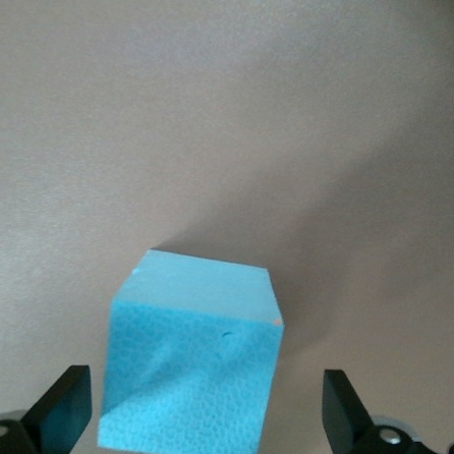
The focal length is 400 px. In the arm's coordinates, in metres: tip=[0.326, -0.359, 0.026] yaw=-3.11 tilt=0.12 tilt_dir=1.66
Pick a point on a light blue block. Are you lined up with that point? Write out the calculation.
Light blue block: pixel (195, 326)
Where the gripper would land: (207, 388)
Error right in the image ≈ -0.001 m
Error up in the image ≈ 0.039 m
Image right, in the arm's axes = (cos(yaw), sin(yaw)) = (cos(-3.11), sin(-3.11)) = (-1.000, -0.032)
Image up, in the arm's axes = (-sin(yaw), cos(yaw)) = (0.032, -1.000)
Move = error right × image right + error up × image up = -0.001 × (-1.000, -0.032) + 0.039 × (0.032, -1.000) = (0.002, -0.039) m
New position = tip + move = (0.326, -0.359) + (0.002, -0.039) = (0.328, -0.398) m
Length of the move = √(0.002² + (-0.039)²) = 0.039 m
Lined up (within 0.02 m)? 0.039 ≥ 0.02, so no
